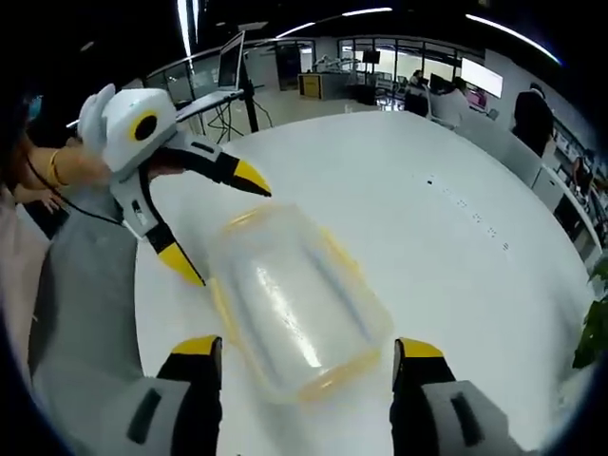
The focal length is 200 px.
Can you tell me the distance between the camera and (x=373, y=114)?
684 mm

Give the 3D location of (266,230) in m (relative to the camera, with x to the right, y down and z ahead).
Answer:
(-0.055, -0.020, 0.287)

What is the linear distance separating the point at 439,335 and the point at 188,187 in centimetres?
52.3

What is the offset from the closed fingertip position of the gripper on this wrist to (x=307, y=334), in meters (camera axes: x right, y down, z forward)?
(-0.009, 0.038, 0.065)

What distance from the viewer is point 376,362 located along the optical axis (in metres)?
0.167

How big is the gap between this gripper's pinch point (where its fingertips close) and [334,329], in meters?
0.077

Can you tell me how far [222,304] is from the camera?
217mm

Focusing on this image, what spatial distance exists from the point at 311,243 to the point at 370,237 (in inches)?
3.22

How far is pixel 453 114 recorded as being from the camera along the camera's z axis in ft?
4.183

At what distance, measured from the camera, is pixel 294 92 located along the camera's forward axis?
438.5 cm

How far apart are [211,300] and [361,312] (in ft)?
0.580

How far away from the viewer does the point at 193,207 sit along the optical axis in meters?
0.338

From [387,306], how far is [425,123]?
0.887 meters

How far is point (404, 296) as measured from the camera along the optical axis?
209 millimetres

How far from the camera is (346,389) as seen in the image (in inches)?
6.04

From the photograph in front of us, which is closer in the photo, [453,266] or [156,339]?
[156,339]

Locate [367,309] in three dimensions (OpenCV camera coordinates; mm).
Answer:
(69, 72, 205)

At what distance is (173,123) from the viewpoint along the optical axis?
12.9 cm

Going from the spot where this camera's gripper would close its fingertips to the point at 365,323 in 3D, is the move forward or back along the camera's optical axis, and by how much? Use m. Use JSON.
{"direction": "forward", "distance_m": 0.068}

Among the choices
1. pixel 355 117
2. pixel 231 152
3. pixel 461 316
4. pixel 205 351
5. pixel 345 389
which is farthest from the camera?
pixel 355 117

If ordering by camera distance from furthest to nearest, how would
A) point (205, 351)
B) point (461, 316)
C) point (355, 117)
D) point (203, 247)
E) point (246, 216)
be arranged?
point (355, 117)
point (246, 216)
point (203, 247)
point (461, 316)
point (205, 351)

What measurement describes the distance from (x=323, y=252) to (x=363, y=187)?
0.161 m

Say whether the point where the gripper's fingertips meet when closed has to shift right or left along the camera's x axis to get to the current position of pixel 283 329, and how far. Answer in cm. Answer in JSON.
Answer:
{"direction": "left", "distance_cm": 3.3}

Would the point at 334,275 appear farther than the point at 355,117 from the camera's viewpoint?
No

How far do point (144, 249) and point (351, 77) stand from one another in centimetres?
514.0

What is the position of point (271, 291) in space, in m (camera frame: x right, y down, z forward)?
(-0.039, 0.055, 0.227)

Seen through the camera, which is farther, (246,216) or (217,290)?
(246,216)
